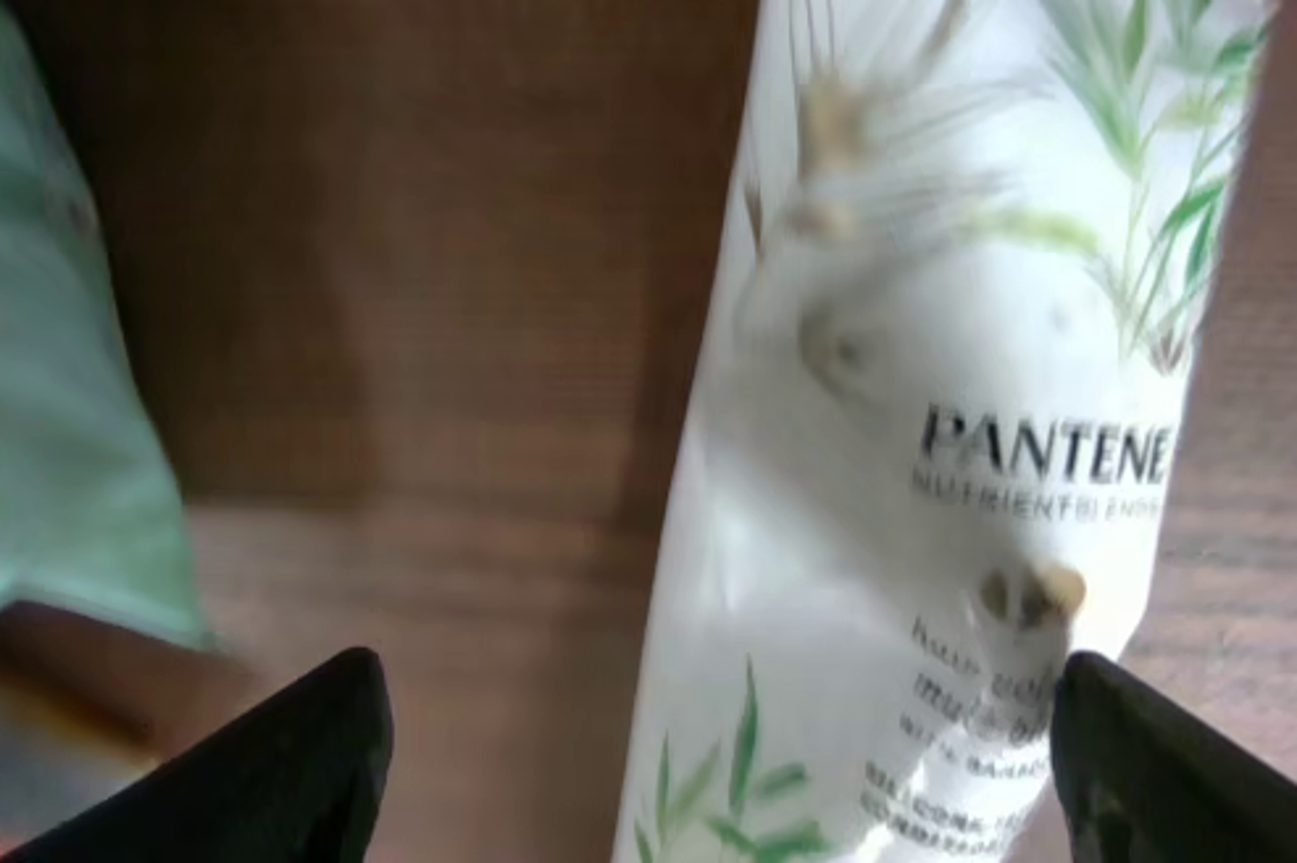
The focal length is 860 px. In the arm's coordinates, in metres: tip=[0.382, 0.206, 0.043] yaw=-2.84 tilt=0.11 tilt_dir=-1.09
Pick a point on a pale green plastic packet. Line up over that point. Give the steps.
Pale green plastic packet: pixel (24, 482)
Where the gripper would land: (713, 581)
Offset right in the picture ≈ -0.090 m
Offset up in the picture ≈ 0.016 m
Picture right, in the arm's axes = (cos(yaw), sin(yaw)) = (cos(-2.84), sin(-2.84)) = (-0.955, -0.297)
Picture up, in the arm's axes = (-sin(yaw), cos(yaw)) = (0.297, -0.955)
Move = offset right × picture right + offset up × picture up = -0.090 × (-0.955, -0.297) + 0.016 × (0.297, -0.955) = (0.091, 0.011) m
Target = tip + move = (0.382, 0.206) + (0.091, 0.011) = (0.473, 0.217) m
Length of the move = √(0.091² + 0.011²) = 0.092 m
Lined up before moving (within 0.02 m)? 0.092 ≥ 0.02, so no
